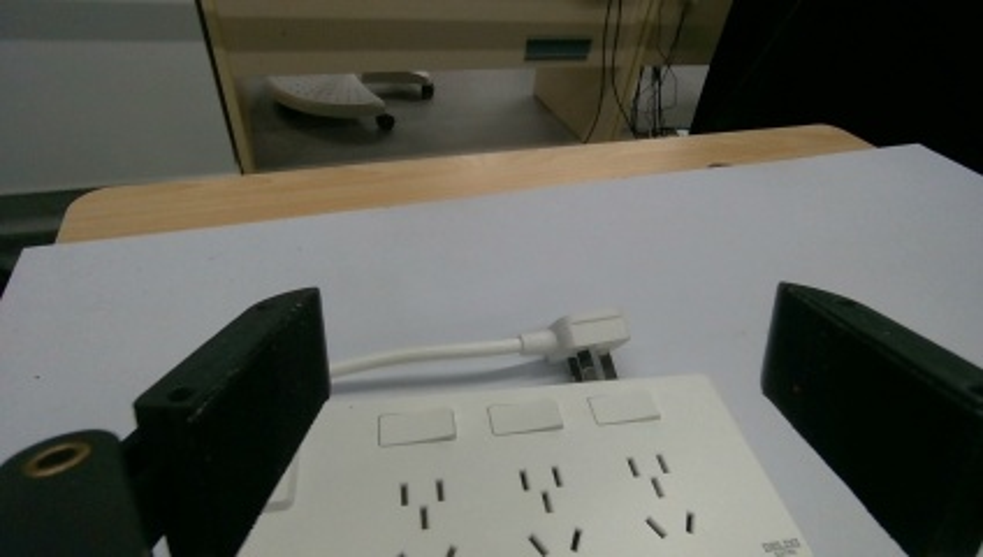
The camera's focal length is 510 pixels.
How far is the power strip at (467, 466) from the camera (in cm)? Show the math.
Actual size ~ 18.0 cm
Edge pixels: (300, 466), (759, 466)
Size in the image = 759 - 300 = 459 px
Distance from the camera = focal length * actual size / size in the image = 510 * 18.0 / 459 = 20.0 cm
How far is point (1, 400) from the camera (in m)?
0.21
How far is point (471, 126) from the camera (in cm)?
180.5
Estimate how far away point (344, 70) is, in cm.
125.4
